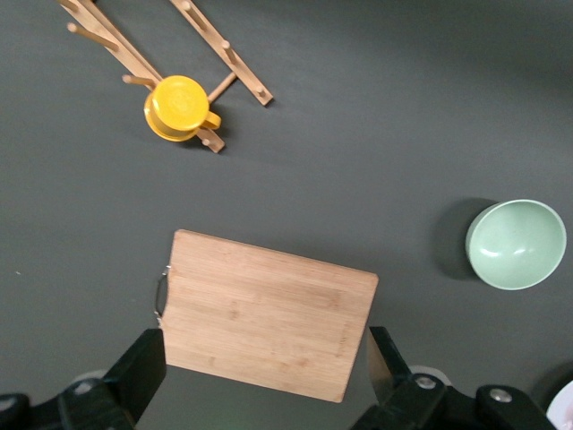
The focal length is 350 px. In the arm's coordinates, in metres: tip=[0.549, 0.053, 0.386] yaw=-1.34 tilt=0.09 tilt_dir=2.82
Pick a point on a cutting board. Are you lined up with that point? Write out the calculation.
Cutting board: at (269, 313)
Spot straight below the gripper: (294, 217)
Error right in the image ~ -0.044 m
Error up in the image ~ -0.158 m
Image right, in the arm's axes = (cos(yaw), sin(yaw)) = (cos(-1.34), sin(-1.34)) = (0.229, -0.973)
Image up, in the arm's axes = (-sin(yaw), cos(yaw)) = (0.973, 0.229)
Move = error right * image right + error up * image up = -0.044 * (0.229, -0.973) + (-0.158) * (0.973, 0.229) = (-0.164, 0.007) m
Goal = tip + move = (0.549, 0.053) + (-0.164, 0.007) = (0.385, 0.060) m
Distance to move = sqrt((-0.164)**2 + 0.007**2) = 0.164 m
Lined up (within 0.02 m)? 0.164 >= 0.02, so no
